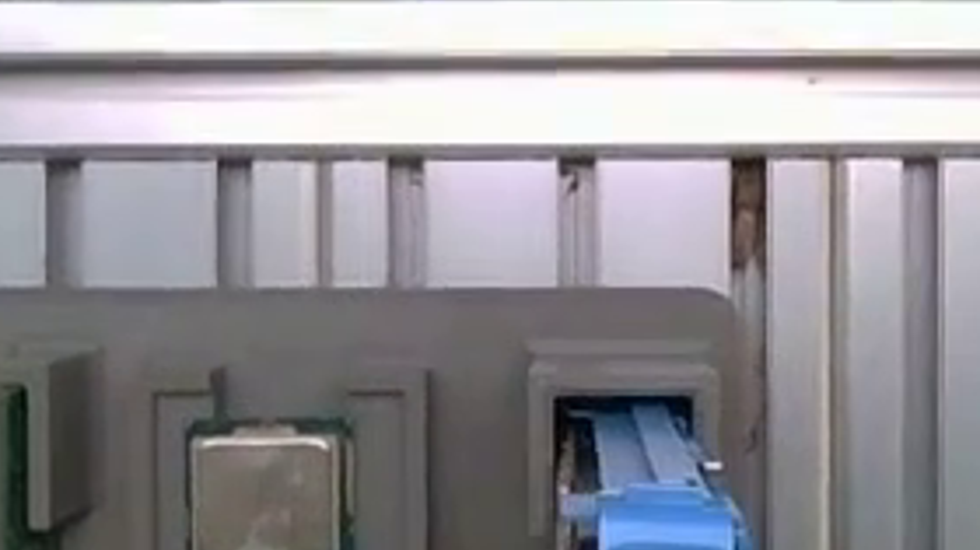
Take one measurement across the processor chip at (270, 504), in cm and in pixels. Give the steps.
True span ≈ 3.5 cm
Opposite edges: (190, 504), (348, 504)
Span in the image = 348 - 190 = 158 px
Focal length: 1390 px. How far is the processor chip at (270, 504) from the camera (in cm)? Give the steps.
Distance = focal length * true span / span in the image = 1390 * 3.5 / 158 = 30.8 cm
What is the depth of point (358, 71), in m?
0.323
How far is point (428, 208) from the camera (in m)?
0.323
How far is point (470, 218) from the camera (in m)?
0.323
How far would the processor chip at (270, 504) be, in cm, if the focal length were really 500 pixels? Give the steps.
Distance = focal length * true span / span in the image = 500 * 3.5 / 158 = 11.1 cm
